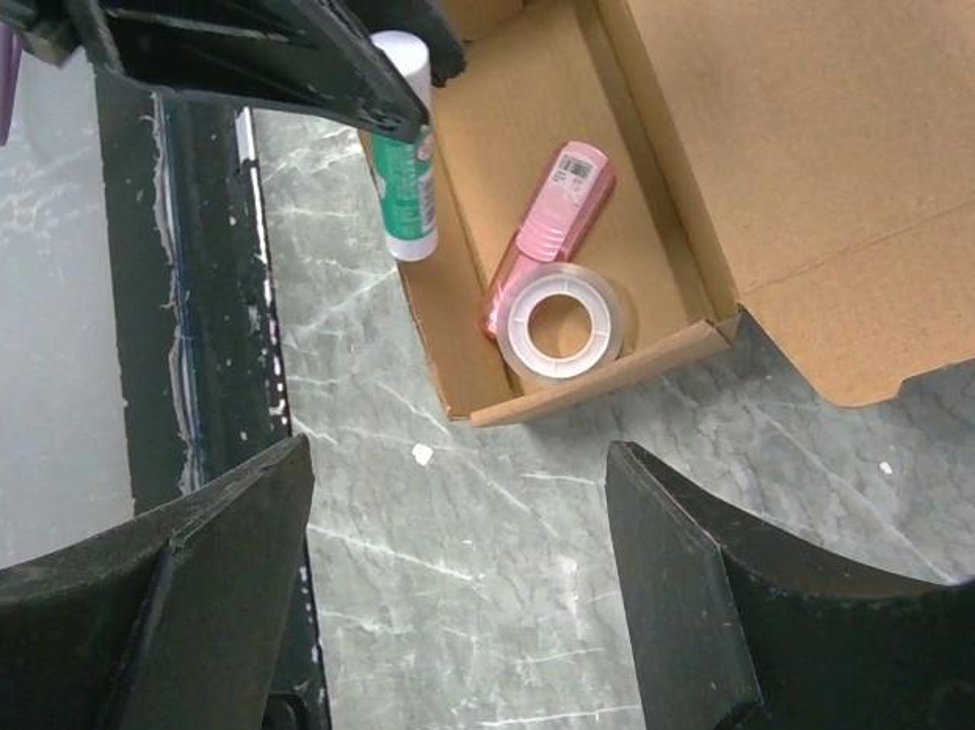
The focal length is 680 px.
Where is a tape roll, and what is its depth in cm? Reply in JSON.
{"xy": [568, 281], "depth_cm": 26.6}
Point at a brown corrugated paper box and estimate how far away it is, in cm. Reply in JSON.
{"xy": [853, 144], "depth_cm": 18.9}
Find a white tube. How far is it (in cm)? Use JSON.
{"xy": [406, 176], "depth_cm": 21.2}
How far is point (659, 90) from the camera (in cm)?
22.3
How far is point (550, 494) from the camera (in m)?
0.280
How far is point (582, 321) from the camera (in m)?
0.276
